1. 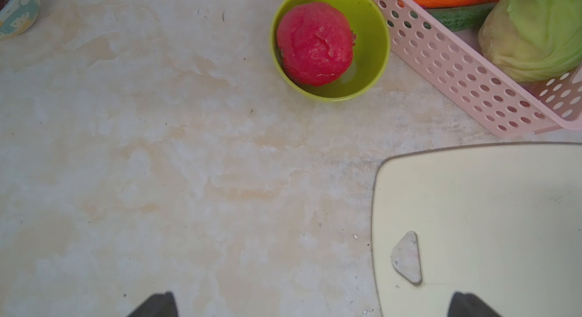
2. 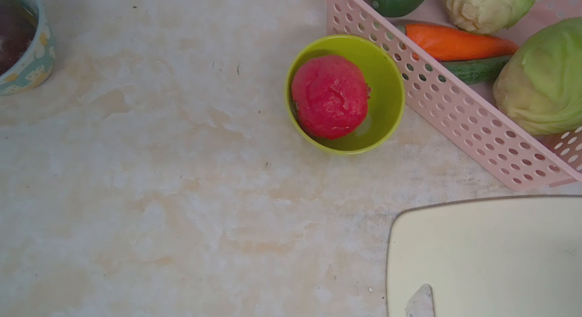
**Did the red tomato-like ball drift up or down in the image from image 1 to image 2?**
down

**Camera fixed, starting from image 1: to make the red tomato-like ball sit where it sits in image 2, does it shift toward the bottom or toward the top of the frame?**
toward the bottom

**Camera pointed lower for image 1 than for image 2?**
yes

